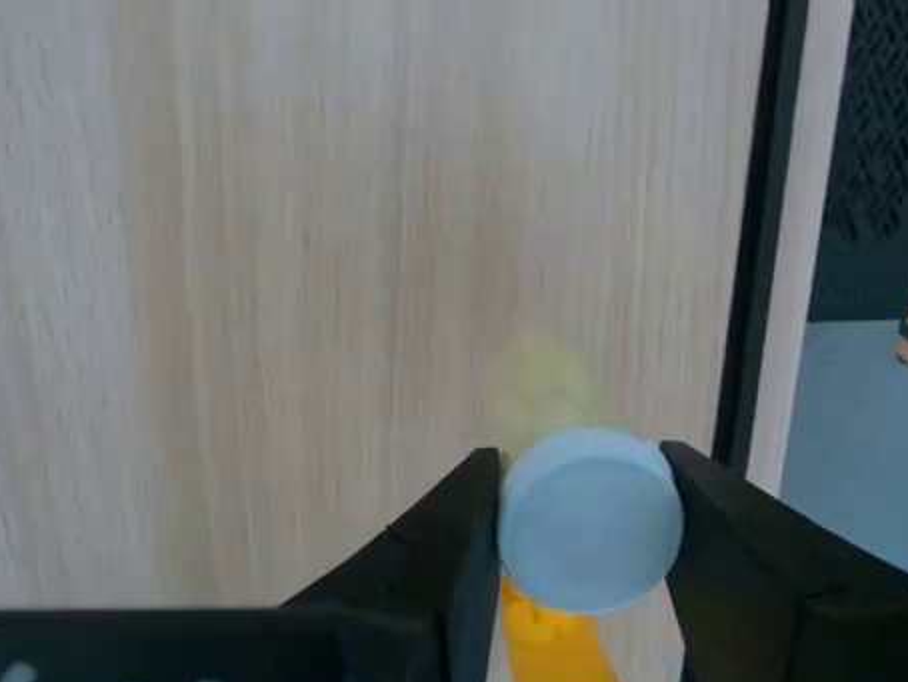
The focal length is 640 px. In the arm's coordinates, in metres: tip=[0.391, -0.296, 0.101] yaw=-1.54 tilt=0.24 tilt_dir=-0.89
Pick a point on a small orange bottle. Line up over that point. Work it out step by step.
Small orange bottle: at (587, 525)
Going straight down, the gripper lands at: (570, 472)
Error right in the image ≈ -0.005 m, ignoring height (the point only appears right of the landing spot because of the viewpoint)
Error up in the image ≈ 0.003 m
Image right, in the arm's axes = (cos(yaw), sin(yaw)) = (cos(-1.54), sin(-1.54)) = (0.031, -1.000)
Image up, in the arm's axes = (-sin(yaw), cos(yaw)) = (1.000, 0.031)
Move = error right × image right + error up × image up = -0.005 × (0.031, -1.000) + 0.003 × (1.000, 0.031) = (0.003, 0.005) m
Target = tip + move = (0.391, -0.296) + (0.003, 0.005) = (0.394, -0.291) m
Distance to move = √(0.003² + 0.005²) = 0.006 m
Already lined up (within 0.02 m)? 0.006 < 0.02, so yes
